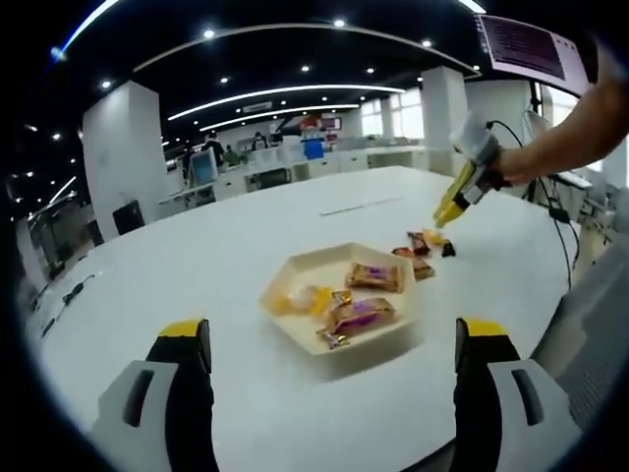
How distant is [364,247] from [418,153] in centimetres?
328.3

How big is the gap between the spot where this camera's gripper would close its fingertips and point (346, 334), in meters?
0.116

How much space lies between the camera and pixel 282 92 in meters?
4.738

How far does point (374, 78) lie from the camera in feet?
13.674

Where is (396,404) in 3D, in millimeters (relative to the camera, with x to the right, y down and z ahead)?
(64, 160, 138)

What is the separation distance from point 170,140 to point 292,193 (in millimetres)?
6550

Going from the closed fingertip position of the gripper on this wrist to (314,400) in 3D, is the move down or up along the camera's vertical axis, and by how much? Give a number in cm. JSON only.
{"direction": "down", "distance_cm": 11.2}

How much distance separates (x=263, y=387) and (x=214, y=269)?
0.989ft

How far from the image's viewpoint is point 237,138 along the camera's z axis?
216.17 inches

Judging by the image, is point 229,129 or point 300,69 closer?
point 300,69

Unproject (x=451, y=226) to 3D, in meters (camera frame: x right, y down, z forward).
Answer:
(0.301, -0.018, 0.447)

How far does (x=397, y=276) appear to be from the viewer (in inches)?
11.61

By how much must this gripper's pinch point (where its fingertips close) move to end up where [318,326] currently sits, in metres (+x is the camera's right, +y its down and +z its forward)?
(-0.010, 0.063, 0.111)

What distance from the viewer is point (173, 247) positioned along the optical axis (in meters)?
0.536

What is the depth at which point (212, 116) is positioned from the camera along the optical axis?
4880mm

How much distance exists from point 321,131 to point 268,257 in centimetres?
580.3

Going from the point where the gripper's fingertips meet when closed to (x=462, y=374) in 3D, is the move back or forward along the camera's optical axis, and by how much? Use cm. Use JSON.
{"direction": "back", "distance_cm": 6.5}

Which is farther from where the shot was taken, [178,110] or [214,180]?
[178,110]

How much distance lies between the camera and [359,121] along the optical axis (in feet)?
18.418

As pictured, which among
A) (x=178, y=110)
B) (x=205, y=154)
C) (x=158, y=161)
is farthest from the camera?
(x=178, y=110)

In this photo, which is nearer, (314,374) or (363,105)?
(314,374)

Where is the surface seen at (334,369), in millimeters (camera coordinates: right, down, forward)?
(6, 144, 188)

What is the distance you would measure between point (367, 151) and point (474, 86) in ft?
11.605

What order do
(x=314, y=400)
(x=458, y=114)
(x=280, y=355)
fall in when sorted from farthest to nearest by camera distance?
(x=458, y=114) > (x=280, y=355) > (x=314, y=400)

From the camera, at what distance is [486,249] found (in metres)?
0.338

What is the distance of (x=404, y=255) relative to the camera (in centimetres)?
34.7

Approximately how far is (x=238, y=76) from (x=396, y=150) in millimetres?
3687
